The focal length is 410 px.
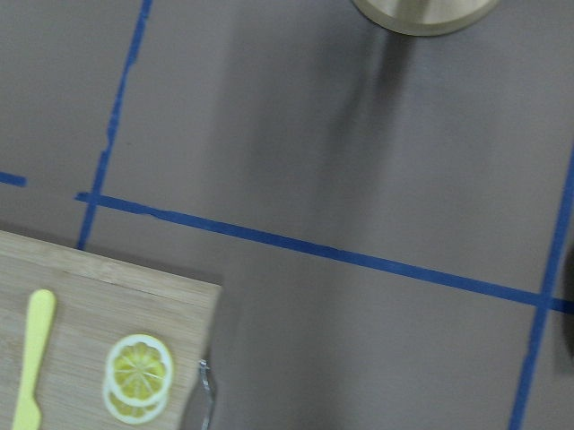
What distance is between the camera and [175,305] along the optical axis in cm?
35.2

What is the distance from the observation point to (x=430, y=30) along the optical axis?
0.354 meters

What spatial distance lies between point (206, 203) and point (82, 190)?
0.394 feet

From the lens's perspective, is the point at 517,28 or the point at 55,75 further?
the point at 55,75

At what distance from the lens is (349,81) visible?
365 millimetres

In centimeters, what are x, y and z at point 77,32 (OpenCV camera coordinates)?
(-20.3, -17.5, 39.8)

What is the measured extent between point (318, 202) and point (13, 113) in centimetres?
30.8

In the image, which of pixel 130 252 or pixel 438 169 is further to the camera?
pixel 130 252

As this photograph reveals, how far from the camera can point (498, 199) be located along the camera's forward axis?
0.345 m

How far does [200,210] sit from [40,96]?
0.195 meters

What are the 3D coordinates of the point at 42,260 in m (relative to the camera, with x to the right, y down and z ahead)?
(-0.219, 0.042, 0.370)

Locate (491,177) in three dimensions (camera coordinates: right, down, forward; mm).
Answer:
(170, -30, 347)

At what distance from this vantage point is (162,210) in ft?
1.237

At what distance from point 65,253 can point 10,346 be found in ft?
0.314

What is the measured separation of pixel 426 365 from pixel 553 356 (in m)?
0.101

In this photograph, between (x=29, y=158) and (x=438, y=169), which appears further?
(x=29, y=158)

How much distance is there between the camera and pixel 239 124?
0.374 m

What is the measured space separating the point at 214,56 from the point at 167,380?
286 millimetres

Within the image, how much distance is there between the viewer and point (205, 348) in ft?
1.190

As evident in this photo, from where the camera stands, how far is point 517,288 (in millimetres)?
339

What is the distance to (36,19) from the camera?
40.4 cm
